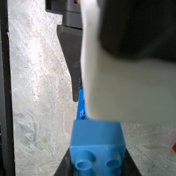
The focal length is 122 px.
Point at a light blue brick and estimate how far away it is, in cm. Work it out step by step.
Position in the image: (96, 139)
Edge pixels: (70, 155), (124, 155)
Size in pixels = 124 - 70 = 54 px
True size ≈ 3.3 cm
Depth = focal length × true size / size in pixels = 122 × 3.3 / 54 = 7.5 cm
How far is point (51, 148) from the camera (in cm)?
20.2
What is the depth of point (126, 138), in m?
0.212
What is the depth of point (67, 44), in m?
0.093
